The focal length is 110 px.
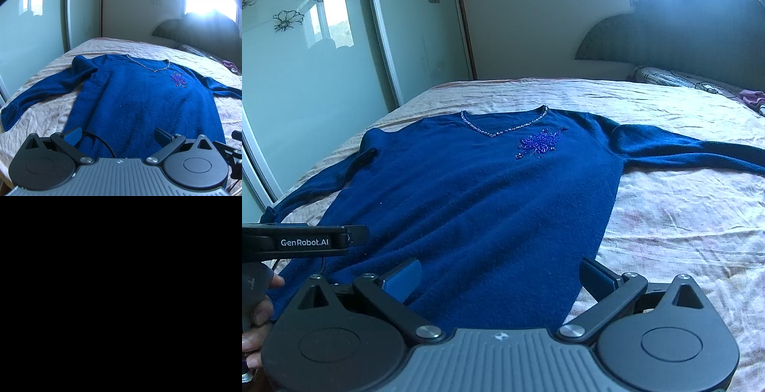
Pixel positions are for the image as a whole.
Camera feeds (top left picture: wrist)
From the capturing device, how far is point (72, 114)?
0.198 m

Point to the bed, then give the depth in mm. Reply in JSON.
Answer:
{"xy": [45, 120], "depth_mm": 183}

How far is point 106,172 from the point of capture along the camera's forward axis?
0.051m

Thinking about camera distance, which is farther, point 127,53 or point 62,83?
point 127,53

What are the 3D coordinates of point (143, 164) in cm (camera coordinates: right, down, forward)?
(1.4, 3.7, 5.6)

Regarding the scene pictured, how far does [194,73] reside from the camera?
382mm

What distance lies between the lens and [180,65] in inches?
16.66

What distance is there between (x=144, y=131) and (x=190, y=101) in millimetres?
160

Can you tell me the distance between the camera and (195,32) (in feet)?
3.512

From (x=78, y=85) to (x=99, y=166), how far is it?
0.248 metres

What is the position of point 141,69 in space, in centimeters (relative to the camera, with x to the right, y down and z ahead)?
(7.1, -10.5, 36.5)

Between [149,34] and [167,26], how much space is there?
285 mm

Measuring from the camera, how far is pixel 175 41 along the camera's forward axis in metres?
1.269

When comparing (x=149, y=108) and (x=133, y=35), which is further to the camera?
(x=133, y=35)

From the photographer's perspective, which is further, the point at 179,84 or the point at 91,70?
the point at 179,84

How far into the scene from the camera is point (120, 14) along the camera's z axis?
1222mm

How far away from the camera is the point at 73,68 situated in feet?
1.057

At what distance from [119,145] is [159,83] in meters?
0.216
